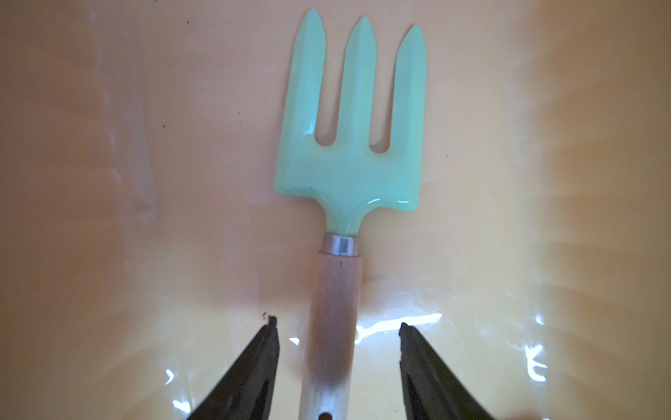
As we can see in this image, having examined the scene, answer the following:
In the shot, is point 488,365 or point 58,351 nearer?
point 58,351

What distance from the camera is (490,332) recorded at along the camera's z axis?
0.405ft

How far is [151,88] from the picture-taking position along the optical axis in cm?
12.2

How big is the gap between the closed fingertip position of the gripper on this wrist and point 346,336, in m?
0.007

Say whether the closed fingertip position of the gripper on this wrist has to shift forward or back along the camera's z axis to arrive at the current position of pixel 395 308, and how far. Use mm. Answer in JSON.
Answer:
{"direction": "forward", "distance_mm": 28}

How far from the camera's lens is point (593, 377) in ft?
0.354

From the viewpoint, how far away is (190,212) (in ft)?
0.411

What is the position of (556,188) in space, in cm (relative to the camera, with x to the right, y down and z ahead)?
(10.5, -0.8, 11.1)

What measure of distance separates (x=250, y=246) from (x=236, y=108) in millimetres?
68

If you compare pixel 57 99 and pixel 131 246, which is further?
pixel 131 246

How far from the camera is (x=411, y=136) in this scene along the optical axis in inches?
4.57

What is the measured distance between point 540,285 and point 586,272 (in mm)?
19

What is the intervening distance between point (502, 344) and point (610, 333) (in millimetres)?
41

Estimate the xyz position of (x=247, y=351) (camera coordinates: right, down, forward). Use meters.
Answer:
(-0.029, 0.045, 0.077)

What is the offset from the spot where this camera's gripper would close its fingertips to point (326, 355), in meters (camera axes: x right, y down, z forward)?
(-0.004, 0.008, 0.003)

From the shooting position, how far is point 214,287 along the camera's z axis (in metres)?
0.128

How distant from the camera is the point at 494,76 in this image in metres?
0.120

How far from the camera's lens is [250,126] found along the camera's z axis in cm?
12.1

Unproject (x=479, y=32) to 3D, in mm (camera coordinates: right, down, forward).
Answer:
(73, -83, 119)

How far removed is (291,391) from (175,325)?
2.84 inches

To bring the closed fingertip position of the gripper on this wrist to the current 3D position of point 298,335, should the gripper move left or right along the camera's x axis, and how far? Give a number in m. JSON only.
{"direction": "left", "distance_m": 0.020}

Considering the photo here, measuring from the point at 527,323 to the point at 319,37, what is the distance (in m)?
0.172

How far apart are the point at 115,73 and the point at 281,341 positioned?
0.158 metres

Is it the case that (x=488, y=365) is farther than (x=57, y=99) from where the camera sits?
Yes

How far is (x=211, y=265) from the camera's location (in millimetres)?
127
